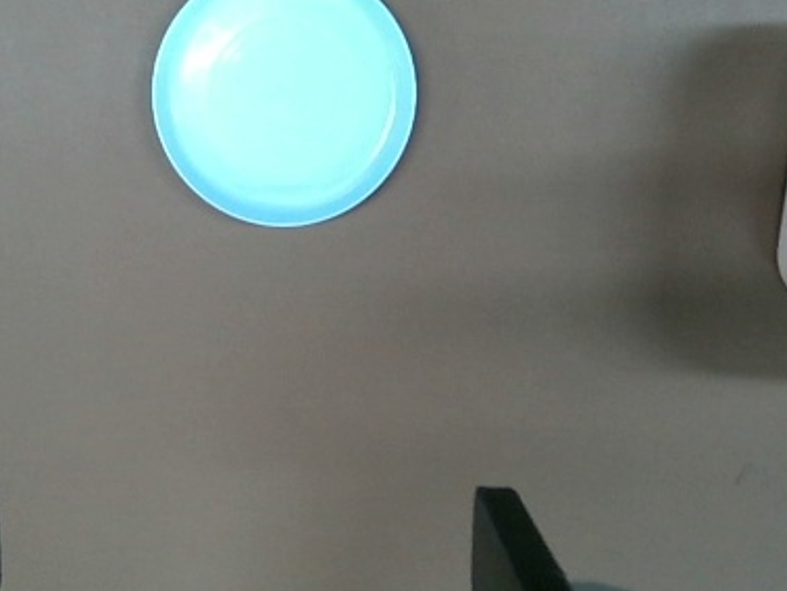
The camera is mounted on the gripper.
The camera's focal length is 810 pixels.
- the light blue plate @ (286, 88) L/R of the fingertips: Right
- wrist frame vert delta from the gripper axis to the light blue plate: 12.5 cm up
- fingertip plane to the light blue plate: 42.2 cm
